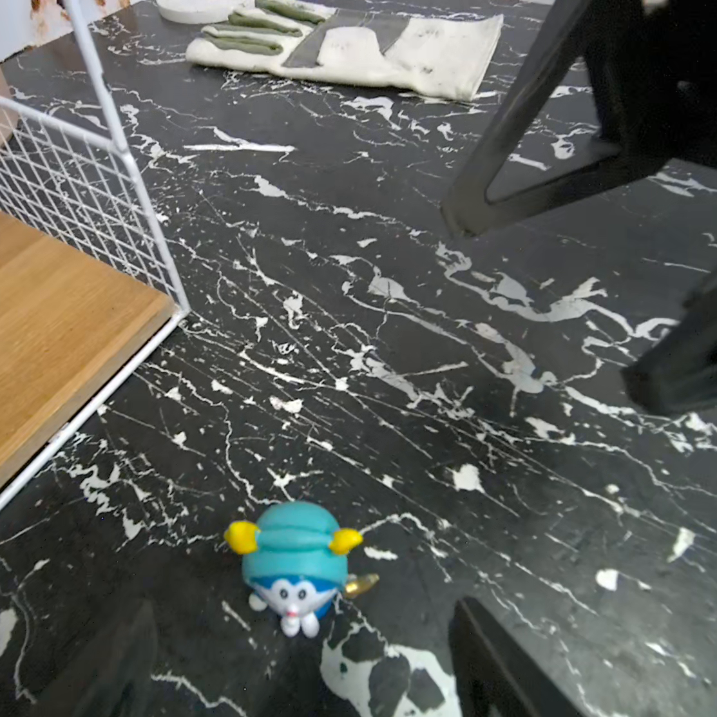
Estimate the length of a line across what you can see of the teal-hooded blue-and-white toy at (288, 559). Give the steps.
Physical size ≈ 3.5 cm
Edges: (233, 522), (338, 594)
Apparent size = √((338 - 233)² + (594 - 522)²) = 127 px
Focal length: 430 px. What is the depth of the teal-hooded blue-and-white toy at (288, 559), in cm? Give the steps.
Depth = focal length · physical size / apparent size = 430 · 3.5 / 127 = 11.9 cm
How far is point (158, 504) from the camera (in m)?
0.16
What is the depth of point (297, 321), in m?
0.21
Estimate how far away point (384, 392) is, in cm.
18.6
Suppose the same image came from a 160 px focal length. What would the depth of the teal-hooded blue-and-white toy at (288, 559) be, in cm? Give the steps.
Depth = focal length · physical size / apparent size = 160 · 3.5 / 127 = 4.4 cm
